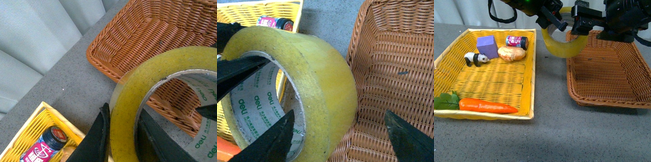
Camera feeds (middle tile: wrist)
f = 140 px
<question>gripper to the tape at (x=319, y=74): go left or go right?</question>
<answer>left</answer>
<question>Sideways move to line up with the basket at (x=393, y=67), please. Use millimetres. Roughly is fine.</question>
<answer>115 millimetres right</answer>
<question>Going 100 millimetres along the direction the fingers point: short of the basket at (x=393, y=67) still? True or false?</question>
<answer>true</answer>
